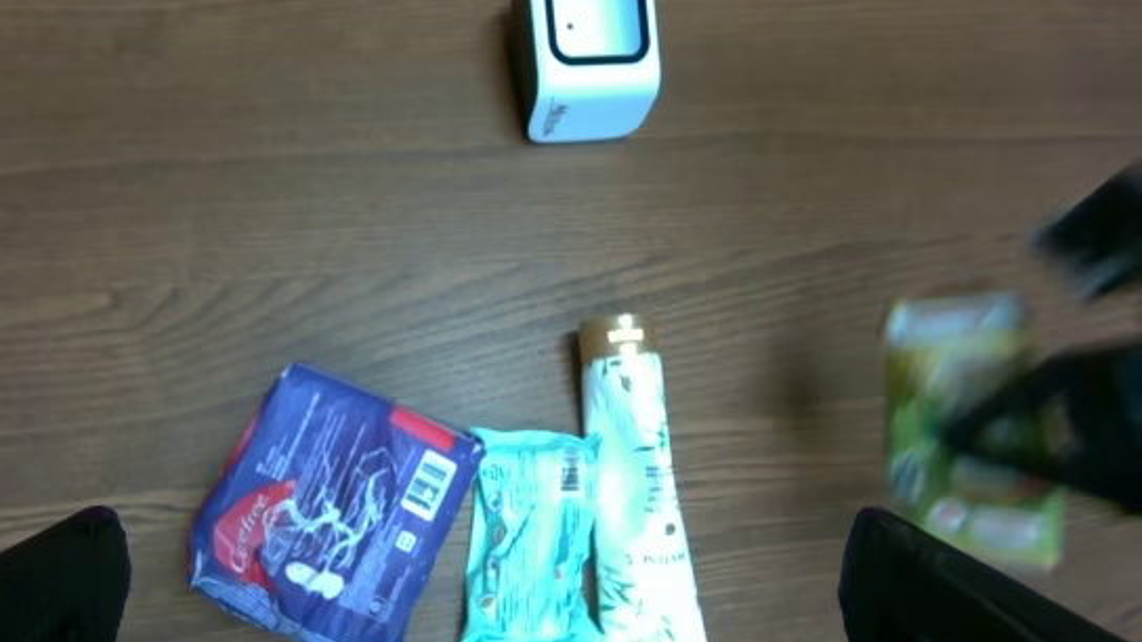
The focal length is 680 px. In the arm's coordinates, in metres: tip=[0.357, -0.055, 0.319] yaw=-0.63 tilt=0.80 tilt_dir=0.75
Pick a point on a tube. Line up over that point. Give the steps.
Tube: at (645, 567)
Spot straight below the gripper: (369, 540)
Gap right in the image ≈ 0.160 m
Gap up in the image ≈ -0.014 m
Image right, in the arm's axes = (cos(yaw), sin(yaw)) = (cos(-0.63), sin(-0.63)) = (0.808, -0.589)
Image up, in the arm's axes = (-sin(yaw), cos(yaw)) = (0.589, 0.808)
Move = gap right × image right + gap up × image up = 0.160 × (0.808, -0.589) + (-0.014) × (0.589, 0.808) = (0.121, -0.106) m
Goal = tip + move = (0.357, -0.055) + (0.121, -0.106) = (0.478, -0.161) m
Length of the move = √(0.121² + (-0.106)²) = 0.161 m
Already lined up (within 0.02 m)? 0.161 ≥ 0.02, so no
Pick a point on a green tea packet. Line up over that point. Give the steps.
Green tea packet: at (958, 336)
Spot straight below the gripper: (369, 540)
Gap right in the image ≈ 0.303 m
Gap up in the image ≈ 0.104 m
Image right, in the arm's axes = (cos(yaw), sin(yaw)) = (cos(-0.63), sin(-0.63)) = (0.808, -0.589)
Image up, in the arm's axes = (-sin(yaw), cos(yaw)) = (0.589, 0.808)
Move = gap right × image right + gap up × image up = 0.303 × (0.808, -0.589) + 0.104 × (0.589, 0.808) = (0.306, -0.094) m
Goal = tip + move = (0.357, -0.055) + (0.306, -0.094) = (0.663, -0.149) m
Length of the move = √(0.306² + (-0.094)²) = 0.320 m
Already lined up (within 0.02 m)? 0.320 ≥ 0.02, so no
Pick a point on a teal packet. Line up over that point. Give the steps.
Teal packet: at (527, 617)
Spot straight below the gripper: (369, 540)
Gap right in the image ≈ 0.092 m
Gap up in the image ≈ -0.041 m
Image right, in the arm's axes = (cos(yaw), sin(yaw)) = (cos(-0.63), sin(-0.63)) = (0.808, -0.589)
Image up, in the arm's axes = (-sin(yaw), cos(yaw)) = (0.589, 0.808)
Move = gap right × image right + gap up × image up = 0.092 × (0.808, -0.589) + (-0.041) × (0.589, 0.808) = (0.050, -0.087) m
Goal = tip + move = (0.357, -0.055) + (0.050, -0.087) = (0.407, -0.142) m
Length of the move = √(0.050² + (-0.087)²) = 0.100 m
Already lined up (within 0.02 m)? 0.100 ≥ 0.02, so no
